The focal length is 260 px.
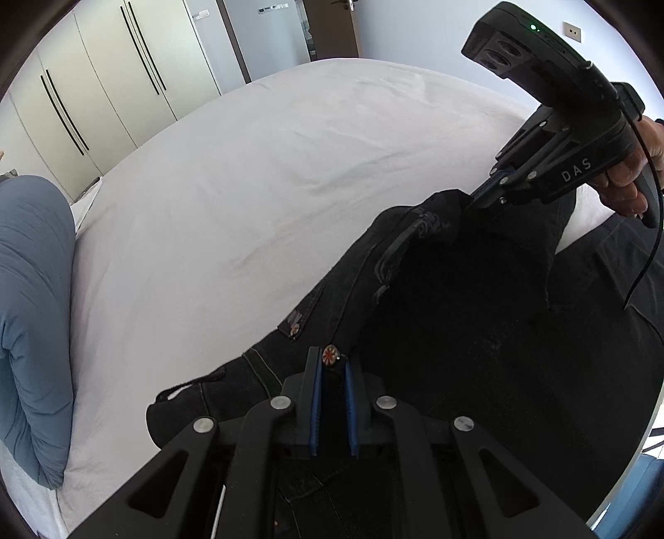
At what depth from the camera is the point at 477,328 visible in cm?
18.8

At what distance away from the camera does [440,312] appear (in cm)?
20.1

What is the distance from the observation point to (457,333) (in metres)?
0.191

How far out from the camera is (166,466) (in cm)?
4.6

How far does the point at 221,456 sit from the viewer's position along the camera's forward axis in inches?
2.35
